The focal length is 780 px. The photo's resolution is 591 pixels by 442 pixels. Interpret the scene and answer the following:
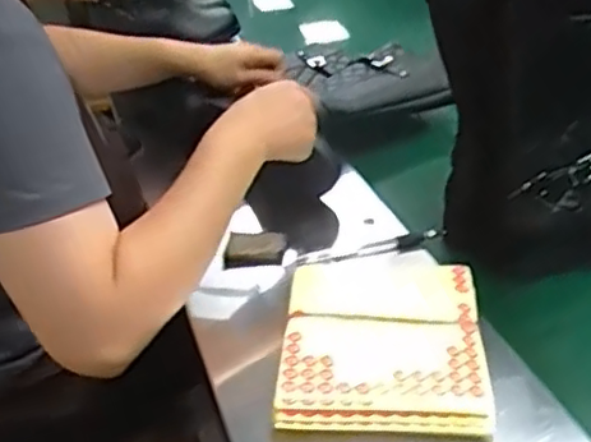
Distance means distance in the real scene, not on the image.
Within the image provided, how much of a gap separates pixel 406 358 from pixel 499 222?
0.677 feet

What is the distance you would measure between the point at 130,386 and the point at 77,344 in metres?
0.174

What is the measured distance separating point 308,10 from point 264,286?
2.128 metres

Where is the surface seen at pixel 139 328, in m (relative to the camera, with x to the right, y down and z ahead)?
(-0.124, 0.086, 0.629)

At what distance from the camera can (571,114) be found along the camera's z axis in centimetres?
71.9

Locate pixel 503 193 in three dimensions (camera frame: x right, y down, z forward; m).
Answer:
(0.198, -0.026, 0.742)

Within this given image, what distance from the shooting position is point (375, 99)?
1047mm

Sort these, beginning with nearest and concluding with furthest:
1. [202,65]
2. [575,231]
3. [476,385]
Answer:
1. [476,385]
2. [575,231]
3. [202,65]

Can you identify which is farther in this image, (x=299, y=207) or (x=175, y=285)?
(x=299, y=207)

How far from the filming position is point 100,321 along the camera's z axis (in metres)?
0.613

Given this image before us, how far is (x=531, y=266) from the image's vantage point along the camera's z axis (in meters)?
0.776

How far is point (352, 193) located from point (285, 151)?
138 mm

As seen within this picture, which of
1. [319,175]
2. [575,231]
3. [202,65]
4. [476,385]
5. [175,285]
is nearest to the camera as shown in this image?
[476,385]

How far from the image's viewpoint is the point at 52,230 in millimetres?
592

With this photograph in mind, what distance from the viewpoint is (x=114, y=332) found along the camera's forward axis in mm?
618

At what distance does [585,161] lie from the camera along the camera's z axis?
2.426ft

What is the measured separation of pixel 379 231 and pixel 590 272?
8.55 inches

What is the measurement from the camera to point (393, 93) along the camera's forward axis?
3.464 feet

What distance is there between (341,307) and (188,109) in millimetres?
402

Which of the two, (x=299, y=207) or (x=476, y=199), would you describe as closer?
(x=476, y=199)

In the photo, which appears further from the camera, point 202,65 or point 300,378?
point 202,65

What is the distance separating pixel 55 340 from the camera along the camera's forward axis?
632 millimetres

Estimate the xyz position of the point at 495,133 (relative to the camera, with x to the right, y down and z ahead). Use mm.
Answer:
(190, -83, 738)
